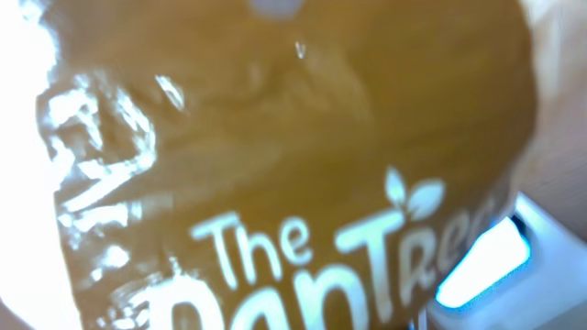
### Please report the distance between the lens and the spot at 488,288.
Roughly 17 cm from the viewpoint.

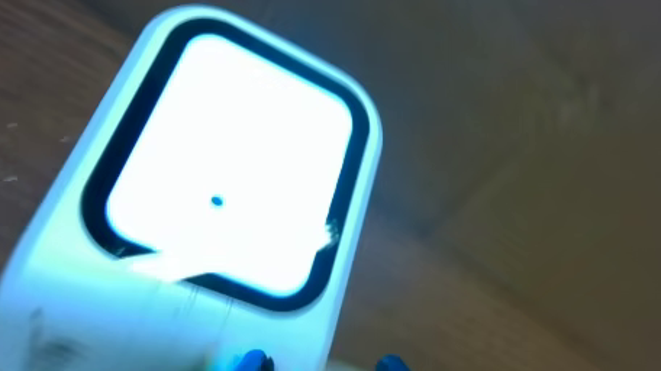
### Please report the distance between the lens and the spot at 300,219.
Roughly 15 cm from the viewpoint.

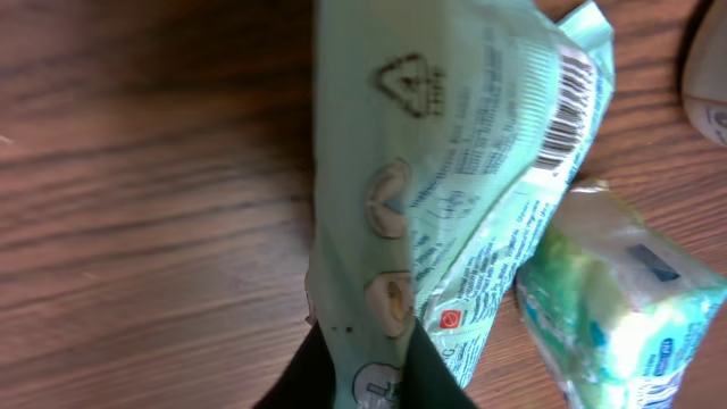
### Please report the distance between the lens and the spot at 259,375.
Roughly 15 cm from the viewpoint.

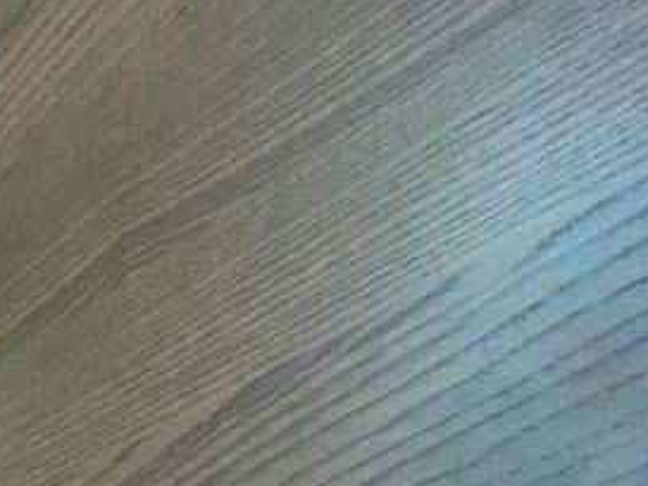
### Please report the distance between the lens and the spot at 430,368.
Roughly 34 cm from the viewpoint.

